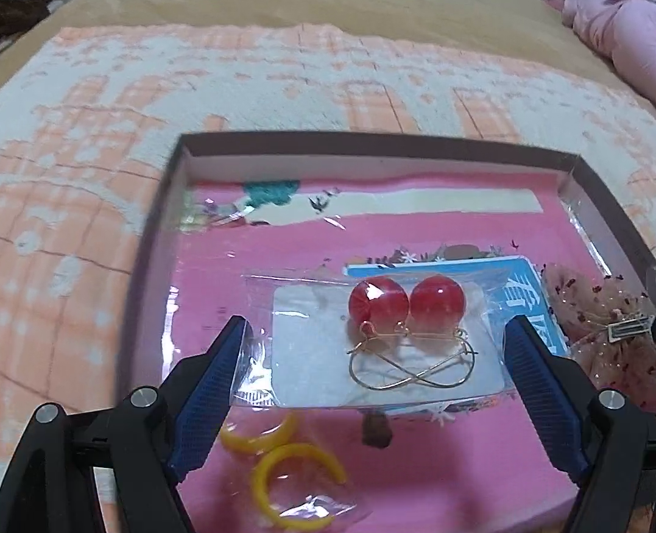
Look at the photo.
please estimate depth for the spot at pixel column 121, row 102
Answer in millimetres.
291 millimetres
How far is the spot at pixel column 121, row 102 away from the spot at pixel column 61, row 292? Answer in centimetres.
20.8 centimetres
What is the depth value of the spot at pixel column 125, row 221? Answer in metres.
0.210 metres
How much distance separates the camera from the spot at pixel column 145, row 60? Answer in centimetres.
34.8 centimetres
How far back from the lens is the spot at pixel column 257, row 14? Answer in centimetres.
47.5 centimetres
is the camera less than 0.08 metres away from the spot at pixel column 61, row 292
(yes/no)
no
